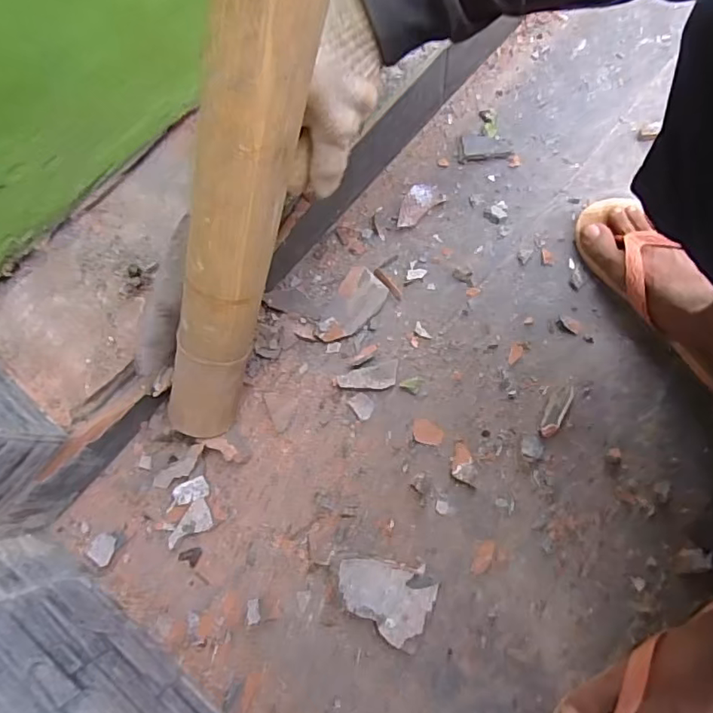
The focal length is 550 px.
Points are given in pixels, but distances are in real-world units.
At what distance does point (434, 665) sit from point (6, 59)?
1.841ft

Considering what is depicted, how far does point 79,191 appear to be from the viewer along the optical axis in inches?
18.80

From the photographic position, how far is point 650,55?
0.614m

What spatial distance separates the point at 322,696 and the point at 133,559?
21.0 centimetres

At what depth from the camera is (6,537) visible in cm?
47.1

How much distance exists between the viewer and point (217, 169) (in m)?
0.324

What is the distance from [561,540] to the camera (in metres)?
0.502

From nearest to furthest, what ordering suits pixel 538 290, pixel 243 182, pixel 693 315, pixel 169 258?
1. pixel 243 182
2. pixel 169 258
3. pixel 693 315
4. pixel 538 290

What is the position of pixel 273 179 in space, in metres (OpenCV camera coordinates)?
(-0.050, -0.109, 0.336)

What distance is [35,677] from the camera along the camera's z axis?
1.219 feet

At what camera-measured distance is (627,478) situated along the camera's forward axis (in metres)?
0.513

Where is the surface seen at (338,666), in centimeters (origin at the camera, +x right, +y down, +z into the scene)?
(-1.4, 27.3, 49.1)

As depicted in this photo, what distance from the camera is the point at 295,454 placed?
21.21 inches

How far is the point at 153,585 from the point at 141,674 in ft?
0.257

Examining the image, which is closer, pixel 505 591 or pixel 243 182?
pixel 243 182

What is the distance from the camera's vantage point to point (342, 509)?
1.714 ft

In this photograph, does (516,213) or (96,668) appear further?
(516,213)

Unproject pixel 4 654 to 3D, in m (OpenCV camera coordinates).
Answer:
(-0.223, 0.190, 0.368)

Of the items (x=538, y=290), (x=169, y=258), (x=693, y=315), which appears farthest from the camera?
(x=538, y=290)

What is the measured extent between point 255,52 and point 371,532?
408mm

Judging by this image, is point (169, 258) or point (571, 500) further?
point (571, 500)

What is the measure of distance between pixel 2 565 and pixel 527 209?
57.5 centimetres

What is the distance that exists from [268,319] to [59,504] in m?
0.251
